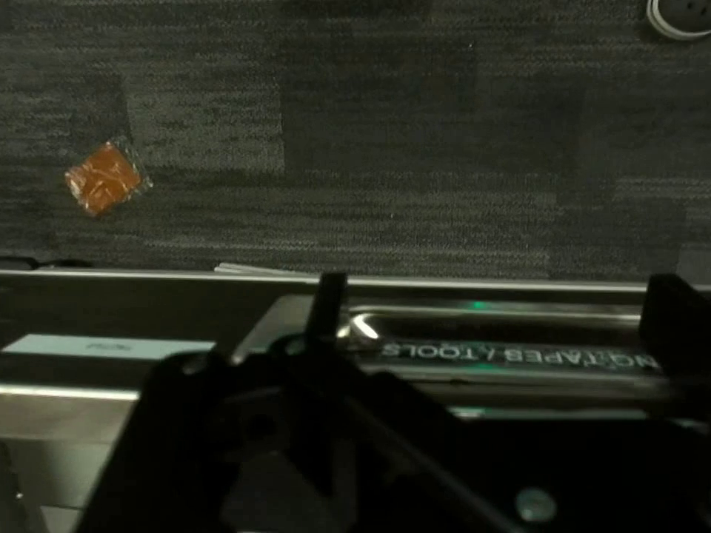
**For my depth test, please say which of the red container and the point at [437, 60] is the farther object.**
I'd need a view that shows the red container, and this one doesn't.

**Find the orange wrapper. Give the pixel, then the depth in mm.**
[104, 179], 1259 mm

